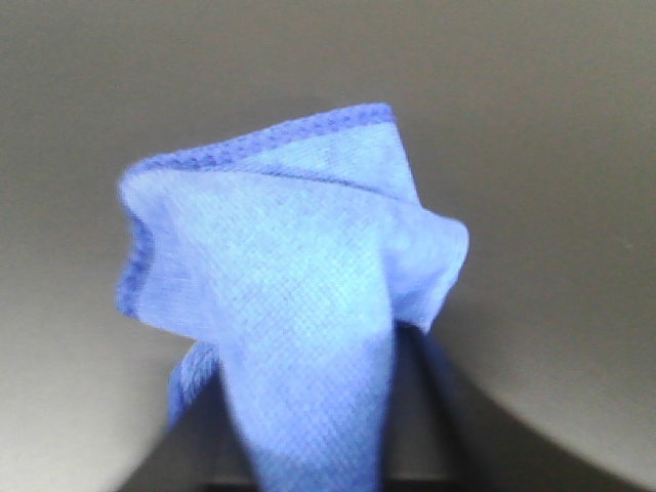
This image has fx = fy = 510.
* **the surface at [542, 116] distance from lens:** 17 cm
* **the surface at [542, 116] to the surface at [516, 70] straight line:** 2 cm
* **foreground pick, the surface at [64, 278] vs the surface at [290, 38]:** The surface at [64, 278]
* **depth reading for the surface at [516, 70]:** 17 cm
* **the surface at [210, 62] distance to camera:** 17 cm
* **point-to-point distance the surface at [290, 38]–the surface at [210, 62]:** 3 cm
